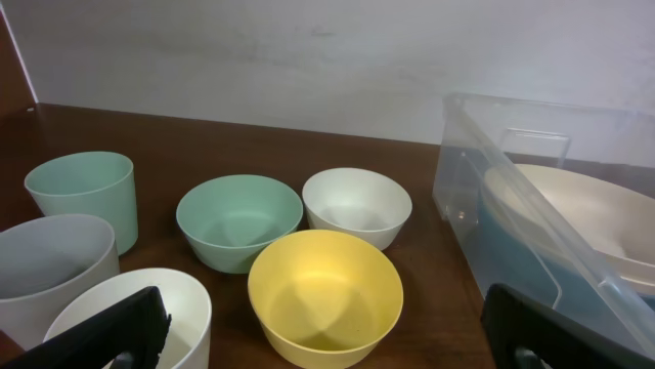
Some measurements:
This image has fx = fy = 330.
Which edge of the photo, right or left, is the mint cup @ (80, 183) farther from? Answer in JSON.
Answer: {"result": "right"}
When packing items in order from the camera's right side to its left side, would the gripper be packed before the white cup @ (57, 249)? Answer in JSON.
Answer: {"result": "yes"}
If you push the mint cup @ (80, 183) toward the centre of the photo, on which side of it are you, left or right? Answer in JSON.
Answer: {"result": "left"}
